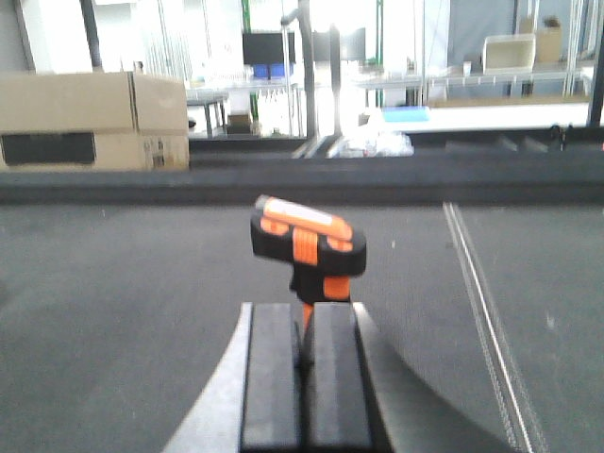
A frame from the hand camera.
quick q: the spot at x=381, y=258 under 300 millimetres from the cam?
=> No.
Which is at a greater distance from the camera, the spot at x=424, y=281 or the spot at x=22, y=144?
=> The spot at x=22, y=144.
Which is the more faraway one, the spot at x=66, y=306 or the spot at x=55, y=211?
=> The spot at x=55, y=211.
Taking depth into account, what's the distance between the spot at x=55, y=211 and the spot at x=342, y=358? Measure in millimeters.
=> Around 1117 millimetres.
Does the camera see the spot at x=51, y=130 at a greater distance than the spot at x=342, y=358?
=> Yes.
If I drew a straight line from the spot at x=66, y=306 to the spot at x=51, y=130, how long would it be? Measure in millimeters.
=> Around 597 millimetres.
For the log: distance between the spot at x=22, y=144 and the spot at x=381, y=258? Measure in millimeters.
=> Around 897 millimetres.
